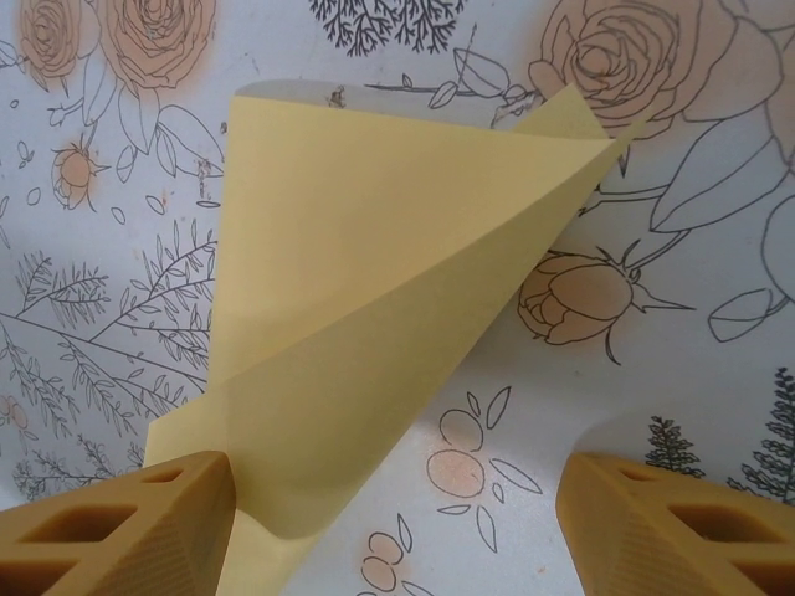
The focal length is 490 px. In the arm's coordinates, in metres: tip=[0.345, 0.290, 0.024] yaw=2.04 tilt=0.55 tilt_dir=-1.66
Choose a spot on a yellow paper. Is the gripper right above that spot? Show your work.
Yellow paper: pixel (379, 239)
Where the gripper would land: (428, 447)
Offset right in the image ≈ -0.009 m
Offset up in the image ≈ 0.045 m
Image right, in the arm's axes = (cos(yaw), sin(yaw)) = (cos(2.04), sin(2.04)) = (-0.452, 0.892)
Image up, in the arm's axes = (-sin(yaw), cos(yaw)) = (-0.892, -0.452)
Move = offset right × image right + offset up × image up = -0.009 × (-0.452, 0.892) + 0.045 × (-0.892, -0.452) = (-0.036, -0.028) m
Goal = tip + move = (0.345, 0.290) + (-0.036, -0.028) = (0.309, 0.262) m
Distance to move = √((-0.036)² + (-0.028)²) = 0.046 m
Lined up (within 0.02 m)? 0.046 ≥ 0.02, so no
